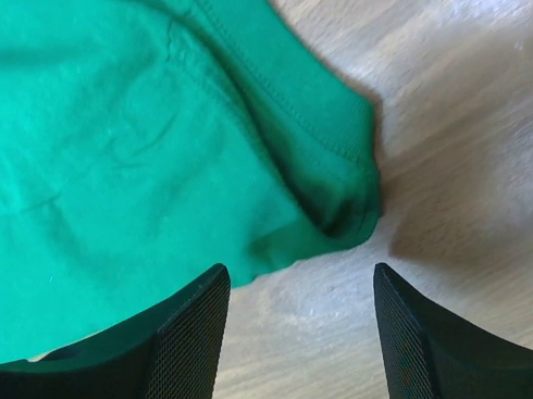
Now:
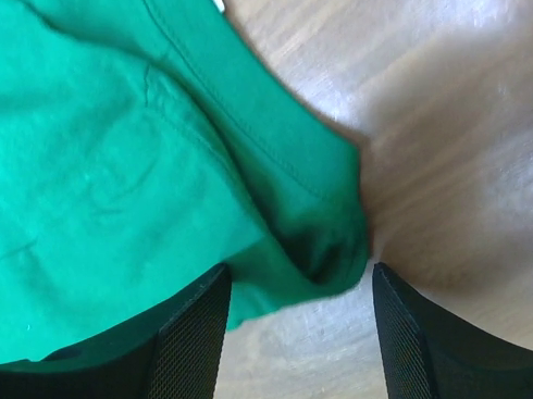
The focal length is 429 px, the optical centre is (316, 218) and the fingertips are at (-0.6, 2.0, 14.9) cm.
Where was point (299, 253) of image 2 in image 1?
[313, 207]
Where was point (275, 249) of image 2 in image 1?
[290, 203]
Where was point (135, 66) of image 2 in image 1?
[158, 21]
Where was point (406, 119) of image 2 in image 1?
[421, 76]
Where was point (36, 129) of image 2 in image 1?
[62, 83]
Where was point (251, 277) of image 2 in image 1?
[265, 233]
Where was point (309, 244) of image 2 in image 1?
[323, 198]
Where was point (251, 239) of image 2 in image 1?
[267, 193]
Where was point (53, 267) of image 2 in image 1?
[76, 220]
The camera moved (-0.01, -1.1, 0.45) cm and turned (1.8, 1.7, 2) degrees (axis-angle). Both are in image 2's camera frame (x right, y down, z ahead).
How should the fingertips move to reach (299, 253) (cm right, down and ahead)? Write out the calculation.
Match in image 1: (313, 207)
Lens distortion: small
With the camera's turn undone = (313, 207) rotated by (-1.8, -1.7, -2) degrees = (300, 221)
Parallax in y = 221 - 253 = -32 px
Pixels from centre = 221 - 218 = 3 px
Depth = (focal length · move down - pixels from centre · move ahead) / parallax = (429 · (-1.1) - 3 · 0.45) / (-32) = (-471.9 - 1.35) / (-32) = -473.25 / (-32) = 14.8 cm
Right of the camera = (x - centre x) · depth / focal length = (299 - 316) · 14.8 / 429 = -0.6 cm
Down from the camera = (y - centre y) · depth / focal length = (253 - 218) · 14.8 / 429 = 1.2 cm
Offset = (right, down, depth) - fingertips = (-0.6, 1.2, 14.8) - (-0.6, 2.0, 14.9) = (0.0, -0.8, -0.1) cm
If I closed now, would that point be between the fingertips? maybe
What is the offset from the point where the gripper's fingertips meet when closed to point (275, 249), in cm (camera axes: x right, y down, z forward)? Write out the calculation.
Match in image 1: (290, 203)
Lens distortion: small
With the camera's turn undone = (290, 203) rotated by (-1.8, -1.7, -2) degrees = (277, 218)
Parallax in y = 218 - 249 = -31 px
Pixels from centre = 218 - 218 = 0 px
Depth = (focal length · move down - pixels from centre · move ahead) / parallax = (429 · (-1.1) - 0 · 0.45) / (-31) = (-471.9 - 0) / (-31) = -471.9 / (-31) = 15.2 cm
Right of the camera = (x - centre x) · depth / focal length = (275 - 316) · 15.2 / 429 = -1.5 cm
Down from the camera = (y - centre y) · depth / focal length = (249 - 218) · 15.2 / 429 = 1.1 cm
Offset = (right, down, depth) - fingertips = (-1.5, 1.1, 15.2) - (-0.6, 2.0, 14.9) = (-0.9, -0.9, 0.3) cm
If I closed now, would that point be between the fingertips? maybe
